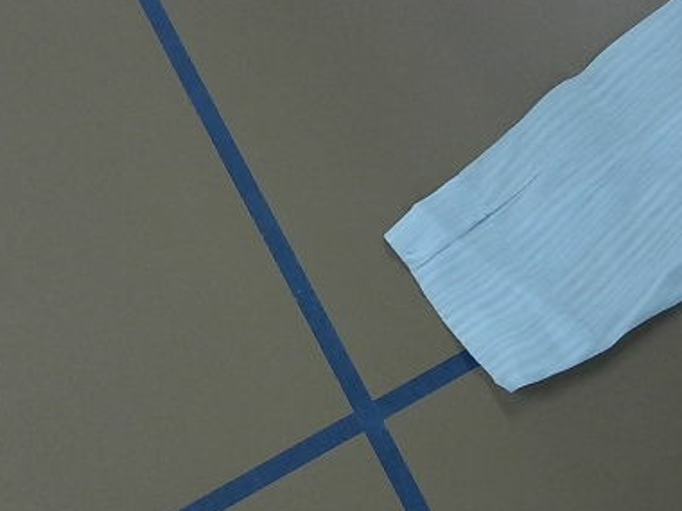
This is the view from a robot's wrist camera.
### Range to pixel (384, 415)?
15.4 inches

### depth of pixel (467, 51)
17.1 inches

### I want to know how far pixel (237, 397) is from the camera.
15.8 inches

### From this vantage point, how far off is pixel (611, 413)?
14.9 inches

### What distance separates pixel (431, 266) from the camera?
15.9 inches

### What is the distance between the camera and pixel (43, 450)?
16.0 inches

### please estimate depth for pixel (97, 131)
17.6 inches

